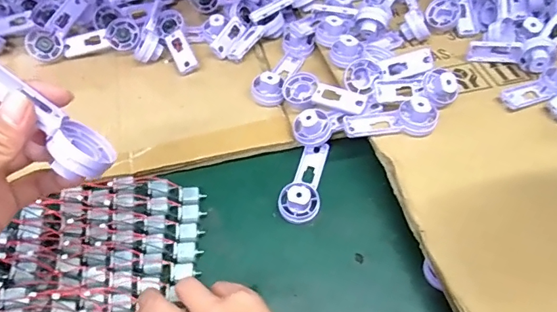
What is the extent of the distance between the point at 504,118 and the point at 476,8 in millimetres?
175

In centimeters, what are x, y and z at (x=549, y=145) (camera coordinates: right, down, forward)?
(28.4, -1.1, 48.0)

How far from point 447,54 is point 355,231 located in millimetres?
251

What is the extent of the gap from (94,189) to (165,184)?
0.07m

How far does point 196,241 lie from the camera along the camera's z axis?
1.424ft

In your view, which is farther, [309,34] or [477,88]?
[309,34]

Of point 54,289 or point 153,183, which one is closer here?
point 54,289

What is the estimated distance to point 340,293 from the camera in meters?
0.41

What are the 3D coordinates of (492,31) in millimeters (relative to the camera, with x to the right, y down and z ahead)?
(248, -144, 531)

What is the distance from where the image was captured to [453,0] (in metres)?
0.56

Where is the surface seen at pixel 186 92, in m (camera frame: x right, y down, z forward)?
(-0.110, -0.076, 0.545)

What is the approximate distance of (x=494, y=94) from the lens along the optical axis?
50.1cm

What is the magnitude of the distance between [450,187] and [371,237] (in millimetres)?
89

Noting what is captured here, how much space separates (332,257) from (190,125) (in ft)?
0.70

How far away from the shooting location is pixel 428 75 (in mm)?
481

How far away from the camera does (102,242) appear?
415 mm

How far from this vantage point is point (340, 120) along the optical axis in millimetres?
472

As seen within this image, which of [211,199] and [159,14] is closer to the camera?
[211,199]

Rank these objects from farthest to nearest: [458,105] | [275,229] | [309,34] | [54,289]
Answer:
[309,34], [458,105], [275,229], [54,289]

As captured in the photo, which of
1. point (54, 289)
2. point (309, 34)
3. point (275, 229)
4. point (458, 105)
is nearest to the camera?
point (54, 289)

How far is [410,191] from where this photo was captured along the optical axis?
42.4 cm

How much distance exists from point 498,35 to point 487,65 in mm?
35

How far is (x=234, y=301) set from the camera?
0.33 m
